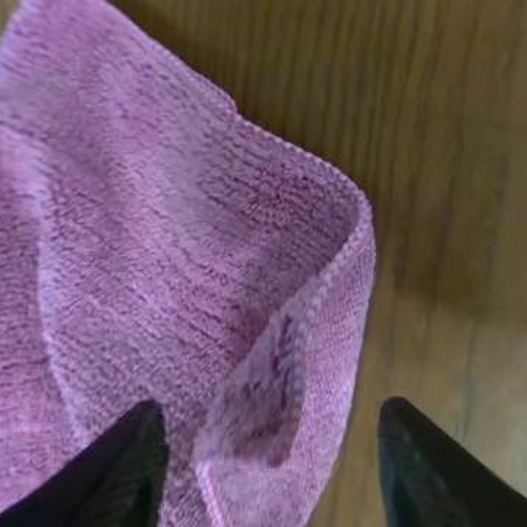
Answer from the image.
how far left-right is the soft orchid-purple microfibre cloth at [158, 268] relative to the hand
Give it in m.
left 0.035

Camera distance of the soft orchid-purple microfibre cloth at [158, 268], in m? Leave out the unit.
0.151

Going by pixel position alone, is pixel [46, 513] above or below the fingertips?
below

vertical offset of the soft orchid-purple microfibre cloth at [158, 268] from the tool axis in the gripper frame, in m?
up 0.006

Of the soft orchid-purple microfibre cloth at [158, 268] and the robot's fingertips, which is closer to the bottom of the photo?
the robot's fingertips

